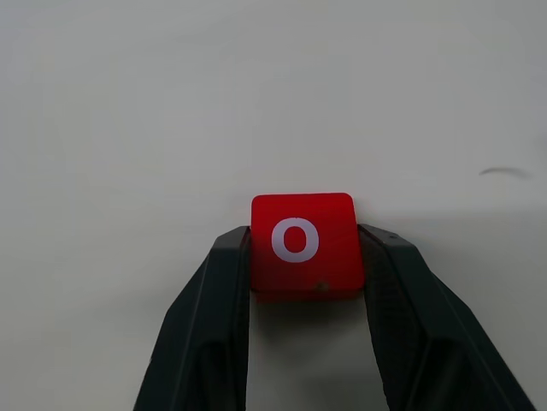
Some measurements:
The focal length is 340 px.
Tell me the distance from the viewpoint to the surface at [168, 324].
2.5 inches
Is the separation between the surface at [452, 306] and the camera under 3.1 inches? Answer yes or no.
yes
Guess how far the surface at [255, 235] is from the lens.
3.7 inches
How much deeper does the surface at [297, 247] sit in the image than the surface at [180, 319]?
1.2 inches
